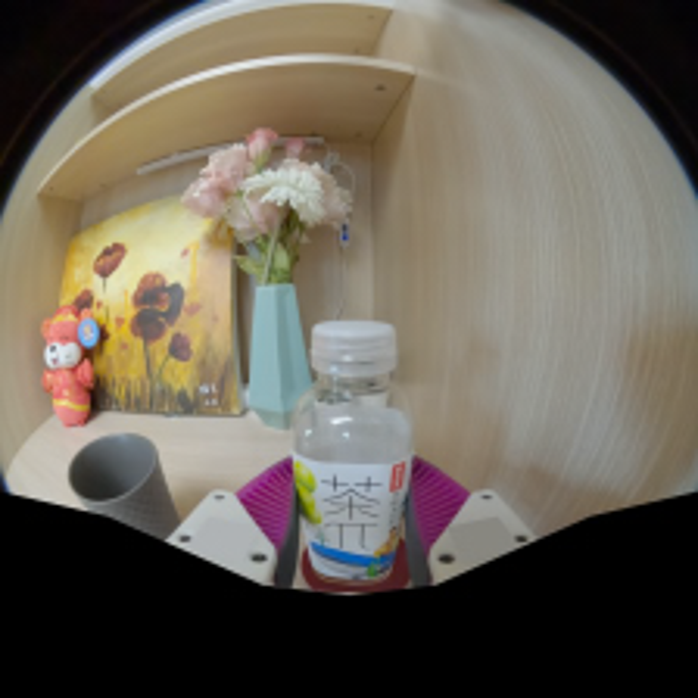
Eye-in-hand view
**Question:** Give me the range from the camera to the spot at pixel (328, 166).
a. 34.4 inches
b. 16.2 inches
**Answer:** b

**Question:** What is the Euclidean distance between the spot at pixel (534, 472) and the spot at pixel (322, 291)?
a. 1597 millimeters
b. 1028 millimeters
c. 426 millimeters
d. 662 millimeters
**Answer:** c

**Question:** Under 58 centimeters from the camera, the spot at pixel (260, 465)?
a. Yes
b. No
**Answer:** a

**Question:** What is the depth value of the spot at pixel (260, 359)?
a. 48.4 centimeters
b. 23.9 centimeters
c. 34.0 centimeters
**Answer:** c

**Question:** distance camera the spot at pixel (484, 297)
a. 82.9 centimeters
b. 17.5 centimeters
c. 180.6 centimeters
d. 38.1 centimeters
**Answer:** b

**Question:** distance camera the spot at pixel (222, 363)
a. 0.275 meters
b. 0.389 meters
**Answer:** b

